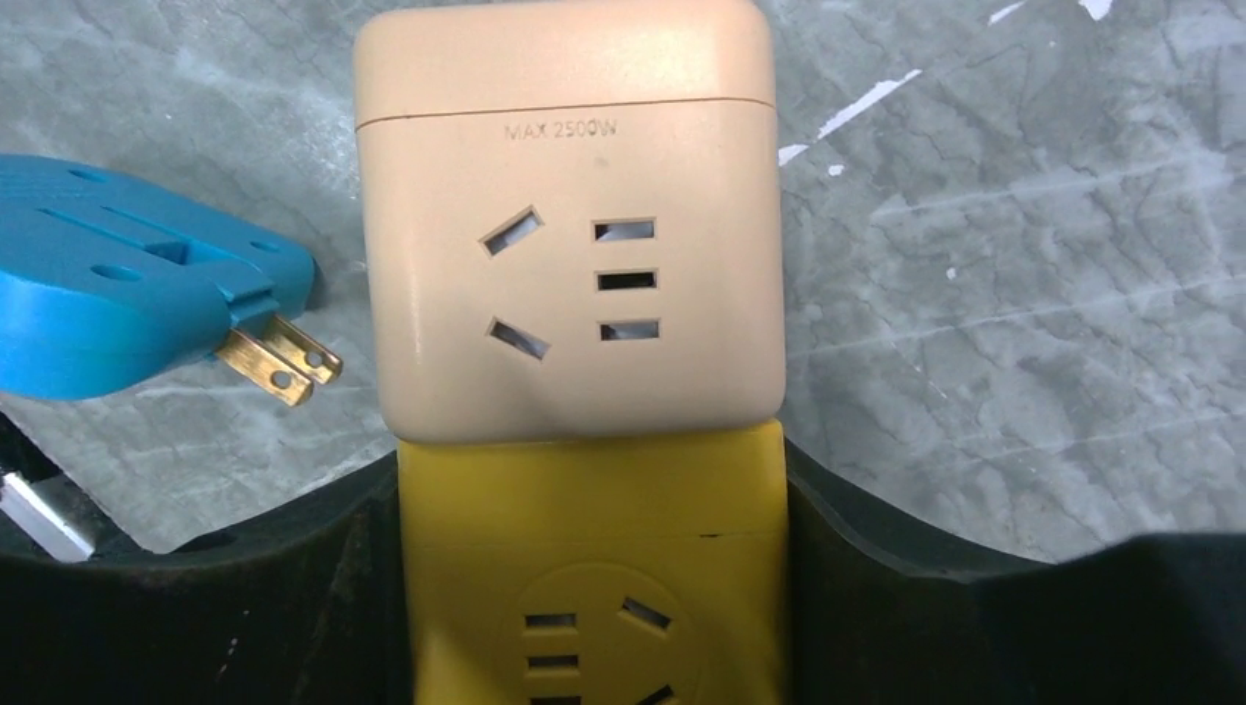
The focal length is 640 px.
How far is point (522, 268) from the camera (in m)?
0.080
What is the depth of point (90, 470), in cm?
15.6
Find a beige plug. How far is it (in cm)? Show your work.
Pixel: (569, 169)
Endpoints: (367, 230), (777, 208)
Size in pixels = √((777 - 367)² + (230 - 208)²) = 411 px
Physical size ≈ 5.3 cm
Depth = focal length · physical size / size in pixels = 640 · 5.3 / 411 = 8.3 cm
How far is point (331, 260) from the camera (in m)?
0.143
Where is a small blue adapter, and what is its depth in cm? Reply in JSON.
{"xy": [149, 285], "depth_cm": 9.3}
